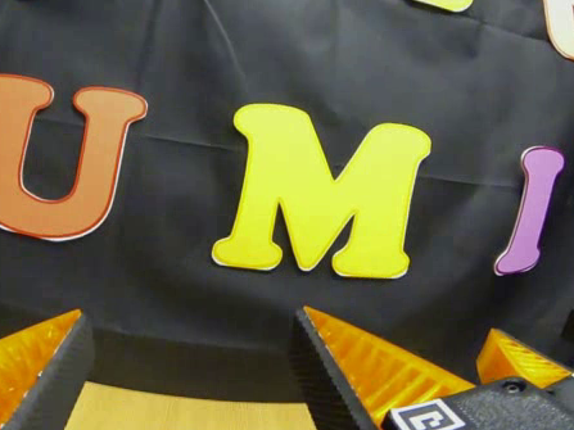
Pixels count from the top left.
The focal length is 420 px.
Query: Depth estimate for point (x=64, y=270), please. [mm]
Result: 580
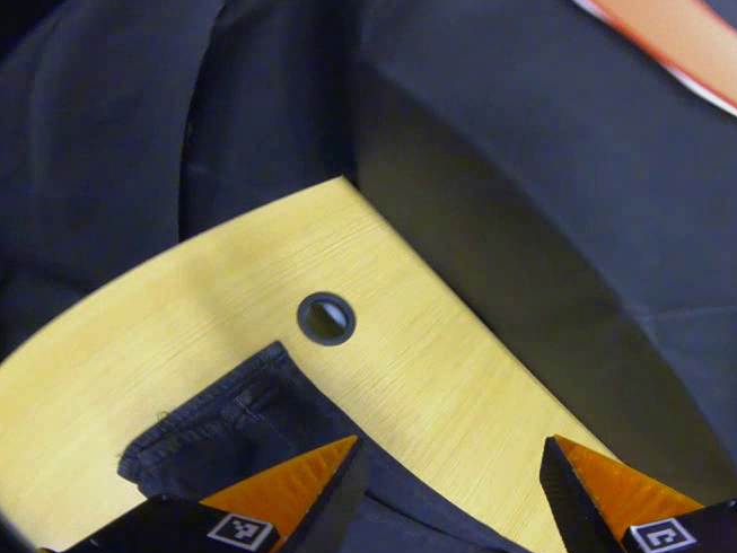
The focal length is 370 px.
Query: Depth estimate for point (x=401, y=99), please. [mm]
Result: 278
